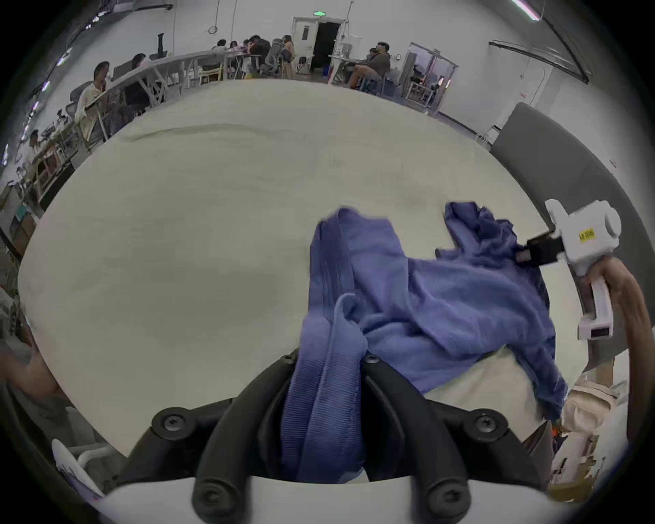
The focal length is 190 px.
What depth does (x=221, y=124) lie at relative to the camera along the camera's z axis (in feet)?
1.082

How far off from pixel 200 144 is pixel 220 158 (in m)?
0.091

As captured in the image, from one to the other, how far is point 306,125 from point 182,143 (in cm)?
27.4

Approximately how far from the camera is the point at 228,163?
24.9 centimetres

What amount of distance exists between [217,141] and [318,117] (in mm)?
269

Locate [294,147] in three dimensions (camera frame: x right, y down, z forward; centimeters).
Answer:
(-5.7, -20.0, 29.8)

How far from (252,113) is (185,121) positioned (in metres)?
0.190

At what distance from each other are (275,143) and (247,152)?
0.188ft

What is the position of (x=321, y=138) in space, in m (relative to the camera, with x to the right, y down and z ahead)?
(-0.013, -0.247, 0.337)

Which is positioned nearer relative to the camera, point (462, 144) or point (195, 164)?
point (195, 164)

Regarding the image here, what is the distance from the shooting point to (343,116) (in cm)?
45.1

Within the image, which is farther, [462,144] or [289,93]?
[462,144]

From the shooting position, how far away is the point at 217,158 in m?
0.254

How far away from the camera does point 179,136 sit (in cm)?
28.8

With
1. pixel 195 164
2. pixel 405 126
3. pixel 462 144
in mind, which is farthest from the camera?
pixel 462 144

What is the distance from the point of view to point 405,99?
14.246ft

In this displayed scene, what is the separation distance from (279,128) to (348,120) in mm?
211

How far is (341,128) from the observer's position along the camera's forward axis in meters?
0.388

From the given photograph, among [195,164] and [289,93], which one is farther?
[289,93]

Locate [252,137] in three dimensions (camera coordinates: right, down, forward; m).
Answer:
(-0.143, -0.237, 0.302)

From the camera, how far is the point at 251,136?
304 mm

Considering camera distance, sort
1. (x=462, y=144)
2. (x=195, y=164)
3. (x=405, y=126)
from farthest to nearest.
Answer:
(x=462, y=144), (x=405, y=126), (x=195, y=164)

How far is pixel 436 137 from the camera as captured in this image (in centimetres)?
56.6
